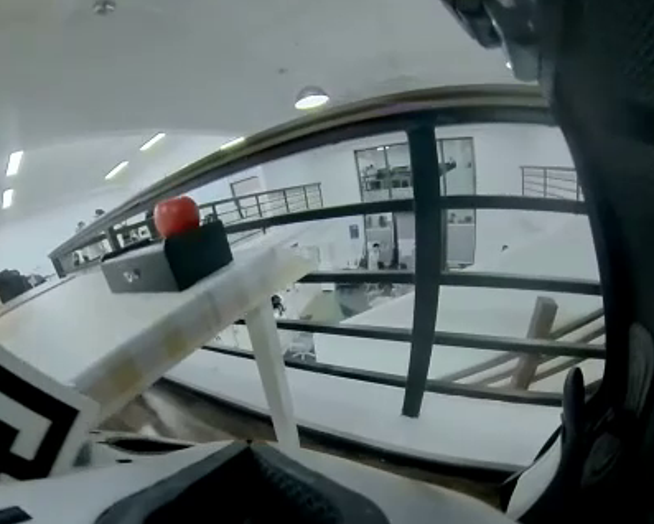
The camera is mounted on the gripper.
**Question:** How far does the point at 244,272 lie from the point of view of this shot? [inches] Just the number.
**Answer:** 15.6

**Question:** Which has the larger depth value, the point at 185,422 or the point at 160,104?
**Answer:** point at 160,104

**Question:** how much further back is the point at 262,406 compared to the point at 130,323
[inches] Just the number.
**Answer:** 25.1

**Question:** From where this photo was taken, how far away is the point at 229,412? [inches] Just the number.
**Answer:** 36.4

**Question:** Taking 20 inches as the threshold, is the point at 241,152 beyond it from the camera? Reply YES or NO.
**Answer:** YES.

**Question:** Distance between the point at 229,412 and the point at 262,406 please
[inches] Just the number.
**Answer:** 8.4

